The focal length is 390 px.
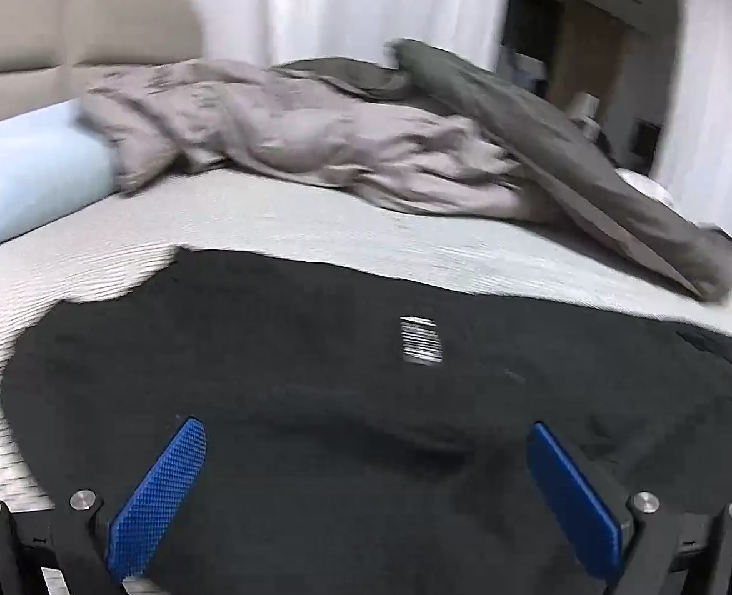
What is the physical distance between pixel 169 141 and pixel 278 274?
20.98 inches

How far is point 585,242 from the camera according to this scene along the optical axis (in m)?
0.864

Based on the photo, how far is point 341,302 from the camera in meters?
0.378

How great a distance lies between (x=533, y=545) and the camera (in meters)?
0.166

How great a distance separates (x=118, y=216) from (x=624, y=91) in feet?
15.720

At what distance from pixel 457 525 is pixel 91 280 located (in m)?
0.408

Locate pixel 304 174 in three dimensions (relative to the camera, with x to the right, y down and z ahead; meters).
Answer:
(-0.136, -0.273, 0.816)

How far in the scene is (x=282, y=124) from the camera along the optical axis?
2.593 feet

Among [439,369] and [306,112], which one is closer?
[439,369]

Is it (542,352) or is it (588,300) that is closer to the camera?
(542,352)

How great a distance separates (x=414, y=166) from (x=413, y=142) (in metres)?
0.062

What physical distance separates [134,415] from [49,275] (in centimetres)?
26.1

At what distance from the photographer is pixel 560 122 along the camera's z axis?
32.45 inches

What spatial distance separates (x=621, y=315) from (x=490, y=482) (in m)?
0.422

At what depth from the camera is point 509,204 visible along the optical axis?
2.796ft

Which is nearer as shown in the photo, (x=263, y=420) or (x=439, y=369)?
(x=263, y=420)

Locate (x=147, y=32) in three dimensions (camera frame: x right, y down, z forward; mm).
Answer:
(-805, -1008, 1008)

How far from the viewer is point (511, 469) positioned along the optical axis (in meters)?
0.221

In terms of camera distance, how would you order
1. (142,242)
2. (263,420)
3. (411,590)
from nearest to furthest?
(411,590) < (263,420) < (142,242)

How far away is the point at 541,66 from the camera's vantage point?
3.355 meters

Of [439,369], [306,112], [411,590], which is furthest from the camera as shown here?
[306,112]

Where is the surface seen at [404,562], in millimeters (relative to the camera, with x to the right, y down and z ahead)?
(19, 129, 156)

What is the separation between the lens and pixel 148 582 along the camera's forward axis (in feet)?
0.394
